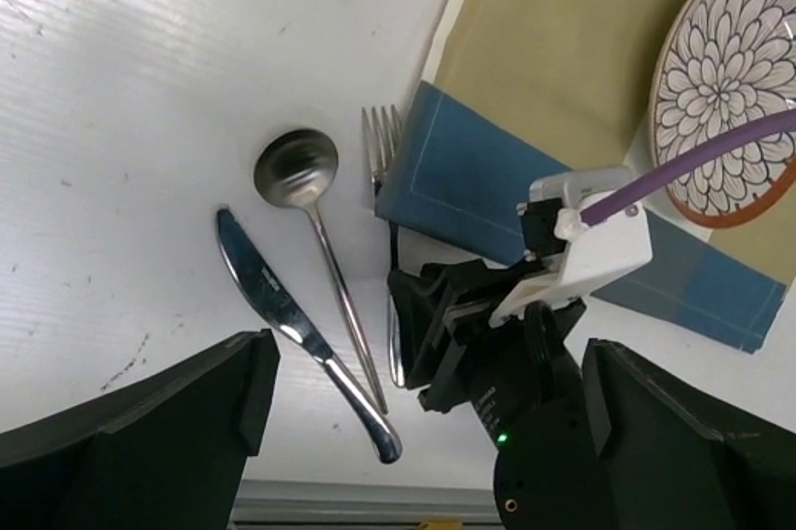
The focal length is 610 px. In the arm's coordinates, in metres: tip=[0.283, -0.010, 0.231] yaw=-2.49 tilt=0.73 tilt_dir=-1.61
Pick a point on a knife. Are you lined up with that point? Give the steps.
Knife: pixel (260, 284)
Going straight down, the gripper lands at: (242, 192)
Error right in the image ≈ 0.004 m
Error up in the image ≈ -0.054 m
Image right, in the arm's axes = (cos(yaw), sin(yaw)) = (cos(-2.49), sin(-2.49)) = (-0.795, -0.606)
Image up, in the arm's axes = (-sin(yaw), cos(yaw)) = (0.606, -0.795)
Move = error right × image right + error up × image up = 0.004 × (-0.795, -0.606) + (-0.054) × (0.606, -0.795) = (-0.036, 0.041) m
Goal = tip + move = (0.283, -0.010) + (-0.036, 0.041) = (0.247, 0.031) m
Distance to move = √((-0.036)² + 0.041²) = 0.055 m
Lined up (within 0.02 m)? 0.055 ≥ 0.02, so no
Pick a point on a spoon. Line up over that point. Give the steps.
Spoon: pixel (298, 165)
Going straight down, the gripper lands at: (242, 192)
Error right in the image ≈ 0.026 m
Error up in the image ≈ 0.016 m
Image right, in the arm's axes = (cos(yaw), sin(yaw)) = (cos(-2.49), sin(-2.49)) = (-0.795, -0.606)
Image up, in the arm's axes = (-sin(yaw), cos(yaw)) = (0.606, -0.795)
Move = error right × image right + error up × image up = 0.026 × (-0.795, -0.606) + 0.016 × (0.606, -0.795) = (-0.011, -0.028) m
Goal = tip + move = (0.283, -0.010) + (-0.011, -0.028) = (0.272, -0.038) m
Distance to move = √((-0.011)² + (-0.028)²) = 0.030 m
Lined up to begin with (within 0.02 m)? 0.030 ≥ 0.02, so no
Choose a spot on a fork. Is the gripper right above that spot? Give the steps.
Fork: pixel (380, 122)
Going straight down, the gripper lands at: (242, 192)
Error right in the image ≈ 0.082 m
Error up in the image ≈ 0.035 m
Image right, in the arm's axes = (cos(yaw), sin(yaw)) = (cos(-2.49), sin(-2.49)) = (-0.795, -0.606)
Image up, in the arm's axes = (-sin(yaw), cos(yaw)) = (0.606, -0.795)
Move = error right × image right + error up × image up = 0.082 × (-0.795, -0.606) + 0.035 × (0.606, -0.795) = (-0.044, -0.078) m
Goal = tip + move = (0.283, -0.010) + (-0.044, -0.078) = (0.239, -0.088) m
Distance to move = √((-0.044)² + (-0.078)²) = 0.090 m
Lined up (within 0.02 m)? 0.090 ≥ 0.02, so no
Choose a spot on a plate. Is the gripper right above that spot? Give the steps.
Plate: pixel (752, 46)
Going straight down, the gripper lands at: (242, 192)
Error right in the image ≈ 0.393 m
Error up in the image ≈ 0.083 m
Image right, in the arm's axes = (cos(yaw), sin(yaw)) = (cos(-2.49), sin(-2.49)) = (-0.795, -0.606)
Image up, in the arm's axes = (-sin(yaw), cos(yaw)) = (0.606, -0.795)
Move = error right × image right + error up × image up = 0.393 × (-0.795, -0.606) + 0.083 × (0.606, -0.795) = (-0.262, -0.304) m
Goal = tip + move = (0.283, -0.010) + (-0.262, -0.304) = (0.021, -0.314) m
Distance to move = √((-0.262)² + (-0.304)²) = 0.401 m
Lined up (within 0.02 m)? 0.401 ≥ 0.02, so no
